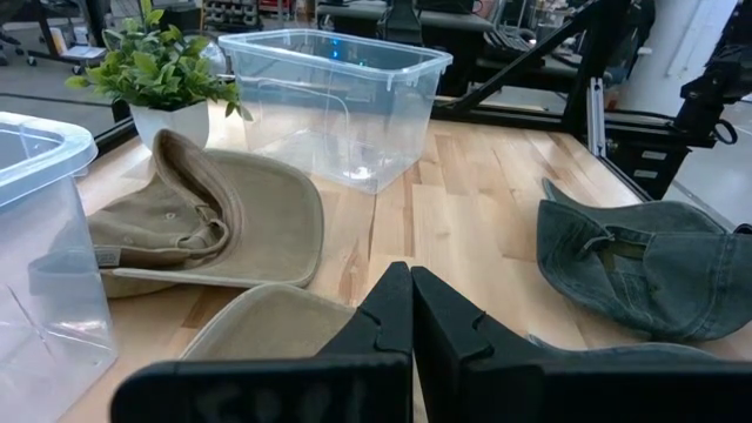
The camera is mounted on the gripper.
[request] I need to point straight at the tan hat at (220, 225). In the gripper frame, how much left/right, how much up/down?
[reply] Left by 164 millimetres; down by 78 millimetres.
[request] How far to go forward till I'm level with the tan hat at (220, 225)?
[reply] 242 millimetres.
